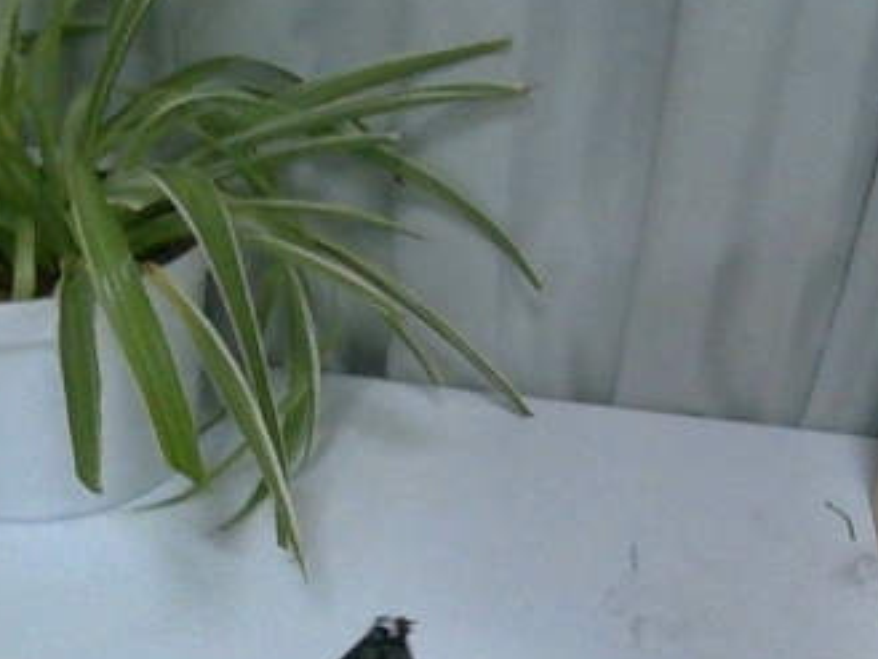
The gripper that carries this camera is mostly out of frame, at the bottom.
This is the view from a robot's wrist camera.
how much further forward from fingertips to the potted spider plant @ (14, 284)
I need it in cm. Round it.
32 cm
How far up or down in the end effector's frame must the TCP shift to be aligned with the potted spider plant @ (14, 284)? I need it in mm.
down by 103 mm
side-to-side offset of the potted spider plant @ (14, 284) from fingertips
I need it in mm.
left by 237 mm
